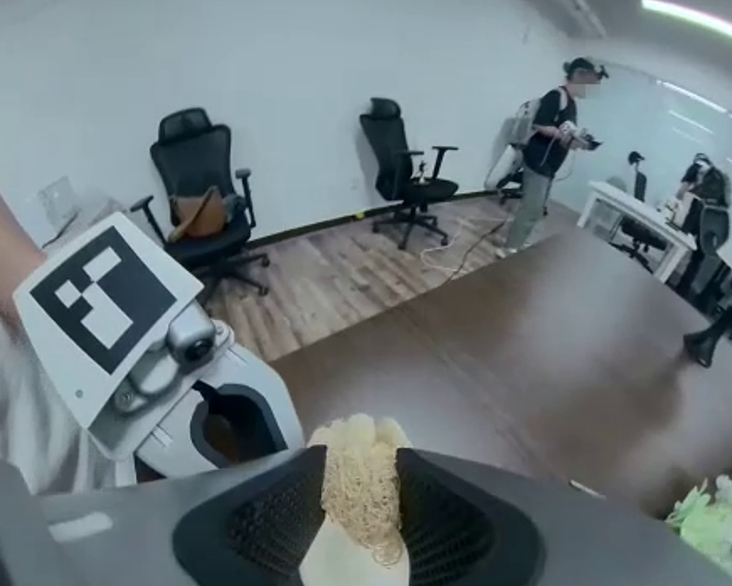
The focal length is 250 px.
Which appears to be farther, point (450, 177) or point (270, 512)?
point (450, 177)

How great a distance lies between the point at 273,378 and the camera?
16.2 cm

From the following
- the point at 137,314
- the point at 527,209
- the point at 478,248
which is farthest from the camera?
the point at 478,248

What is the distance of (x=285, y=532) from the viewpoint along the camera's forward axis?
6.2cm

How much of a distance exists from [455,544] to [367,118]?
2265 millimetres

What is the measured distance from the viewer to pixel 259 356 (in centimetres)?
120.3

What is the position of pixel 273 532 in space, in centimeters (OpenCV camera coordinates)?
(-3.0, 7.4, 5.7)

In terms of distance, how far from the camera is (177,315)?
11.3 centimetres

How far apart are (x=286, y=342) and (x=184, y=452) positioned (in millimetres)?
1230

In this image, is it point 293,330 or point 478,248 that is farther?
point 478,248

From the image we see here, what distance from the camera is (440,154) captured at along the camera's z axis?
1.947 m

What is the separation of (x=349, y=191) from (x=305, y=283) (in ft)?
3.376

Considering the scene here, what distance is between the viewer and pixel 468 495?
0.180 ft

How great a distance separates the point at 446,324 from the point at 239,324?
1.326 m

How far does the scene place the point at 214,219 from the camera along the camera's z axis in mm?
1251

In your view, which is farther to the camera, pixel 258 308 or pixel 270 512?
pixel 258 308

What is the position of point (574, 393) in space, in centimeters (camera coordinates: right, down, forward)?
(27.4, 12.3, 26.0)

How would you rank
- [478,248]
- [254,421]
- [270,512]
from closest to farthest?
[270,512] < [254,421] < [478,248]

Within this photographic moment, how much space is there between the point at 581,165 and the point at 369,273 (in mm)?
3709

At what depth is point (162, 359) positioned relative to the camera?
0.109m

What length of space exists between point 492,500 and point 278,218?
220.2 centimetres

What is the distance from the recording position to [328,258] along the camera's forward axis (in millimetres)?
1910

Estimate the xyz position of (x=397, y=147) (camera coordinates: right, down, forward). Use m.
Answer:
(0.257, -1.197, 1.974)
